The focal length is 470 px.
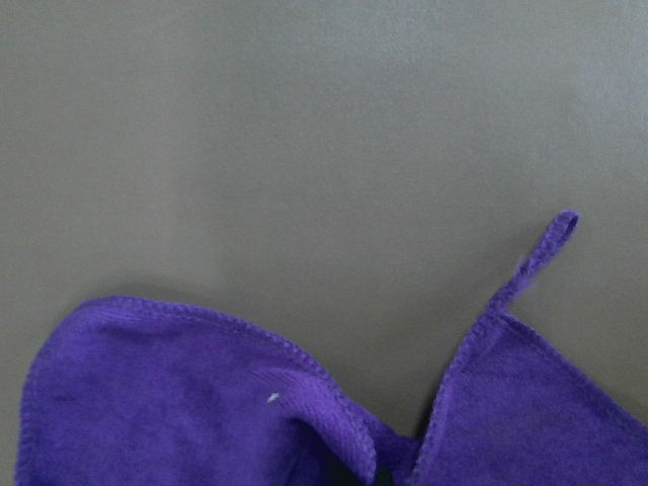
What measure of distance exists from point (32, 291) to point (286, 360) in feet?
0.377

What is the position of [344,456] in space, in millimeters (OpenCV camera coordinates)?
(7, 79, 173)

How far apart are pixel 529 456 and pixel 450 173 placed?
11.7 centimetres

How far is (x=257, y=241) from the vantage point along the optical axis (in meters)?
0.198

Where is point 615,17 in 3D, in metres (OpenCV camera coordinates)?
(0.119, -0.092, 0.191)

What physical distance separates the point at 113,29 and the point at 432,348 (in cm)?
19.3

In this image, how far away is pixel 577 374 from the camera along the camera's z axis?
0.615 feet

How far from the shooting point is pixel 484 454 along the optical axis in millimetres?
184

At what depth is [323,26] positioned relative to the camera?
0.198 metres

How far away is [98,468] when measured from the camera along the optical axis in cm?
19.0

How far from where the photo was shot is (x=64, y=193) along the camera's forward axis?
202 millimetres

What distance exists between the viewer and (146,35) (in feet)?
0.662

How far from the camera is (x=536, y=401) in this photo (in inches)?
7.37

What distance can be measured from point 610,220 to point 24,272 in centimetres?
24.7

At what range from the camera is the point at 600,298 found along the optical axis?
19.0cm

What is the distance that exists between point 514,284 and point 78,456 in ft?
0.629

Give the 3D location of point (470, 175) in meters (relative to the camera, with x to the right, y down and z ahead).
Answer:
(0.060, -0.027, 0.193)

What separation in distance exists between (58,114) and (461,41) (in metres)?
0.175
